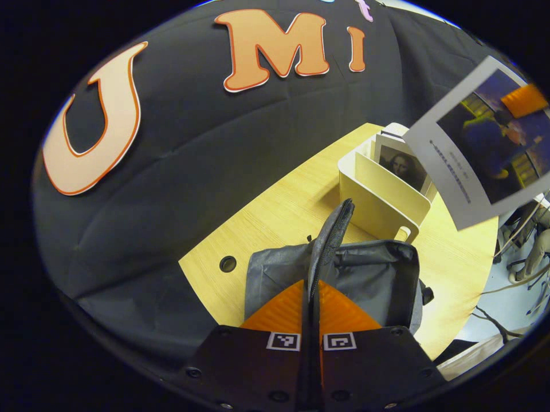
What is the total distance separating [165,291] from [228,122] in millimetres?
673

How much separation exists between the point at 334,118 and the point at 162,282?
979 mm

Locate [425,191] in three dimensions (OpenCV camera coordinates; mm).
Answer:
(381, -44, 351)

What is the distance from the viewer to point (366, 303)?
0.295 metres

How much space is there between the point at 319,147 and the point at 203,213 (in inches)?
21.06

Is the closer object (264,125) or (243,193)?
(264,125)

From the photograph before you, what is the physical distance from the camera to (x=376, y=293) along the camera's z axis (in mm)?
302

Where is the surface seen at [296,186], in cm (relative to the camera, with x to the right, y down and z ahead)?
(7.5, -7.7, 63.9)

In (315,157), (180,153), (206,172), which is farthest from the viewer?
(315,157)

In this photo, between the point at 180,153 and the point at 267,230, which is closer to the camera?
the point at 180,153

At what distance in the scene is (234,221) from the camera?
606 mm

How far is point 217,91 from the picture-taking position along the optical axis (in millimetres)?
308

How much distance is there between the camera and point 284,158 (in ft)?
1.984

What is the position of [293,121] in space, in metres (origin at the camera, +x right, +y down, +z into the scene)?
(0.048, -0.300, 0.514)

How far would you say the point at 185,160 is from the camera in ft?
1.236

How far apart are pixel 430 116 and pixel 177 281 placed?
0.843 meters

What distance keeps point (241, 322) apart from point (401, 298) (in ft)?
1.263

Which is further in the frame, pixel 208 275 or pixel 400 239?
pixel 208 275

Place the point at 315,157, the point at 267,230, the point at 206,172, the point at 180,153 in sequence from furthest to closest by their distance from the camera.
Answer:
the point at 315,157 > the point at 267,230 > the point at 206,172 > the point at 180,153

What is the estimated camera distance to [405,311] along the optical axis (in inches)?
9.29

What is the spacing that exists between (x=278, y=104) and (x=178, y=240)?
1.751 ft

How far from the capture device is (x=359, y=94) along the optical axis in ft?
2.011

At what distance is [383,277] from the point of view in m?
0.321
